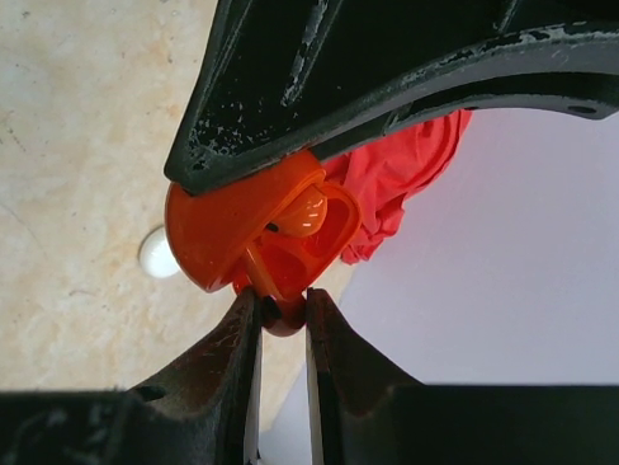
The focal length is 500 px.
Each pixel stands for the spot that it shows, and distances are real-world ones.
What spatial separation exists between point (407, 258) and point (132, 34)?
57.5 cm

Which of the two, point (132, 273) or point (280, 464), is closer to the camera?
point (132, 273)

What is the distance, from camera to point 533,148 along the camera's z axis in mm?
702

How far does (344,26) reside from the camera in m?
0.117

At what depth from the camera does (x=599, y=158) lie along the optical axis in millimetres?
658

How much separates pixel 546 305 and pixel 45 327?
2.009 feet

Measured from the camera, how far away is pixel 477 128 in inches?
29.26

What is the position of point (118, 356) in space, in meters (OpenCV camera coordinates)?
(-0.183, 0.119, 0.473)

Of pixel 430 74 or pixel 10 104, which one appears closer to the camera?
pixel 430 74

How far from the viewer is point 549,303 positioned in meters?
0.683

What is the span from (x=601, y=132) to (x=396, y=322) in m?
0.398

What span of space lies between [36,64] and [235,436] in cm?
28.8

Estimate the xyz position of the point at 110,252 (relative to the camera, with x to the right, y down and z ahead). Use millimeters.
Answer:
(-160, 16, 398)

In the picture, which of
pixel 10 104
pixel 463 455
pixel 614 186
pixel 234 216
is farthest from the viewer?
pixel 614 186

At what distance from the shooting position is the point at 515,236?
2.329 feet

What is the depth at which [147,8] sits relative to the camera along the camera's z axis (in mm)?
316

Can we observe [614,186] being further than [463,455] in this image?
Yes

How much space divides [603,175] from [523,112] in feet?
0.454

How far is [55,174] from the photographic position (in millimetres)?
325

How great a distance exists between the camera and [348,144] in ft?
0.472

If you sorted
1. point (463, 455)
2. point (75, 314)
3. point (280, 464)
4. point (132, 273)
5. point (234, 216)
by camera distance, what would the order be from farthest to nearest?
point (280, 464)
point (132, 273)
point (75, 314)
point (234, 216)
point (463, 455)

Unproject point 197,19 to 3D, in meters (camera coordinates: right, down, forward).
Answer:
(-0.080, -0.151, 0.349)

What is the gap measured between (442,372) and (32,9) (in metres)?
0.694
